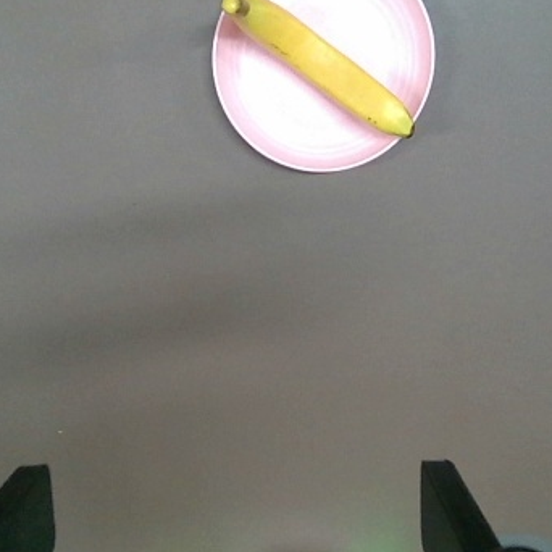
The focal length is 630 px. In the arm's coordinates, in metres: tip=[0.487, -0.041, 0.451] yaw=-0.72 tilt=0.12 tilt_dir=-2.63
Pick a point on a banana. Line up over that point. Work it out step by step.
Banana: pixel (262, 16)
Where the gripper would land: (281, 199)
Offset right in the image ≈ -0.014 m
Offset up in the image ≈ 0.163 m
Image right, in the arm's axes = (cos(yaw), sin(yaw)) = (cos(-0.72), sin(-0.72)) = (0.752, -0.659)
Image up, in the arm's axes = (-sin(yaw), cos(yaw)) = (0.659, 0.752)
Move = offset right × image right + offset up × image up = -0.014 × (0.752, -0.659) + 0.163 × (0.659, 0.752) = (0.097, 0.132) m
Goal = tip + move = (0.487, -0.041) + (0.097, 0.132) = (0.584, 0.091) m
Distance to move = √(0.097² + 0.132²) = 0.164 m
Lined up before moving (within 0.02 m)? 0.164 ≥ 0.02, so no
